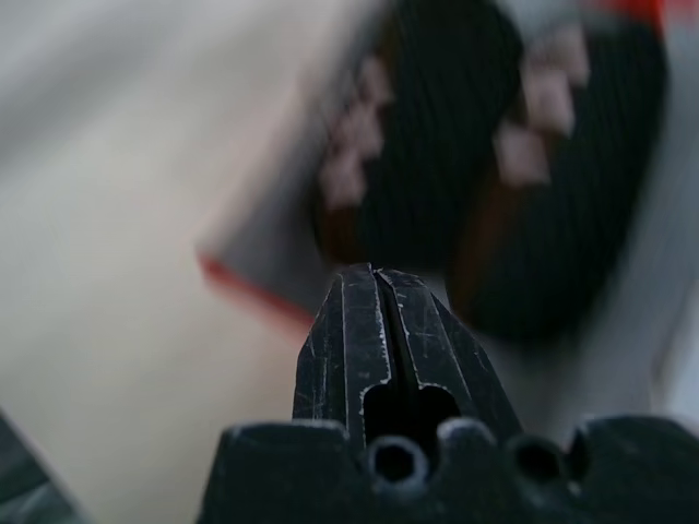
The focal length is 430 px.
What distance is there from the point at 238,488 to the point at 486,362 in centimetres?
4.0

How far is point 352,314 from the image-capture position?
0.237 feet

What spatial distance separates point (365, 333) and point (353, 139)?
114 millimetres

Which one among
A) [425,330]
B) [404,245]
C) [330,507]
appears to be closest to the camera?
[330,507]

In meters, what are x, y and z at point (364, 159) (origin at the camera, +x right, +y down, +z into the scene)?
(0.007, -0.038, 0.161)

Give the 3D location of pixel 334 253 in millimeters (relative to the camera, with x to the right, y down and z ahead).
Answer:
(-4, -3, 162)

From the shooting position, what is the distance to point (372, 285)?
0.080 meters

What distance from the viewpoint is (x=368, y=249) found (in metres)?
0.158

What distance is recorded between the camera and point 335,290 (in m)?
0.080

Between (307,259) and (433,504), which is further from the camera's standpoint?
(307,259)

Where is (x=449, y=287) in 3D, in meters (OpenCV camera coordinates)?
(0.038, 0.010, 0.157)

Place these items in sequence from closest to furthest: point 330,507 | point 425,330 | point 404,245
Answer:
point 330,507 → point 425,330 → point 404,245

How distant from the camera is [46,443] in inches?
8.30

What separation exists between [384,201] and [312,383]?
0.104 m

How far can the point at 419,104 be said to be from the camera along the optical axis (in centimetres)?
16.1

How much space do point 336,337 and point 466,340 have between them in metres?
0.021

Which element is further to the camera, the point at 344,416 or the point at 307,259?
the point at 307,259

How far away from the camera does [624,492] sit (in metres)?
0.042

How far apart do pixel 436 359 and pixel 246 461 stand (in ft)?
0.101

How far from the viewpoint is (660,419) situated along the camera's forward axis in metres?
0.049

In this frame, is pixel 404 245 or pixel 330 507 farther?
pixel 404 245

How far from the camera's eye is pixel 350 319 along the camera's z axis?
0.071m
